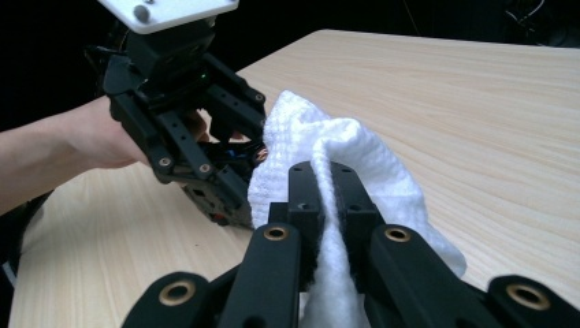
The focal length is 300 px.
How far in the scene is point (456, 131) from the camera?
0.277 metres

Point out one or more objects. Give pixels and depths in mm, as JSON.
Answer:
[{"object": "bunched white wipe", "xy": [308, 129], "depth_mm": 124}]

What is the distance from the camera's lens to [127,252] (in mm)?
279

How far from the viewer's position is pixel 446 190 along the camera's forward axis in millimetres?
231

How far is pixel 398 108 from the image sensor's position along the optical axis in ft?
1.093

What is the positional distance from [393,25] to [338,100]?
1.220m

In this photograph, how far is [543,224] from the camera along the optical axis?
189 millimetres

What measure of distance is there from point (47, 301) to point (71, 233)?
85mm

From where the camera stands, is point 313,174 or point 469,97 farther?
point 469,97

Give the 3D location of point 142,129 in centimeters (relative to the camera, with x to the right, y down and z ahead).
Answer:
(-8.3, -2.0, 16.9)

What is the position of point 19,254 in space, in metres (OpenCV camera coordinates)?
(-0.298, 0.101, 0.326)

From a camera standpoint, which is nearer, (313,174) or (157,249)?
(313,174)

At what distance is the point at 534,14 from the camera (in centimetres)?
121.7

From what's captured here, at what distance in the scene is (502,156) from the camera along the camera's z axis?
240 mm

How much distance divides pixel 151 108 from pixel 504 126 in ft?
0.949

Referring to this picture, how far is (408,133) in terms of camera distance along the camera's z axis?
295 millimetres

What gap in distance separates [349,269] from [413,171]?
0.662 ft
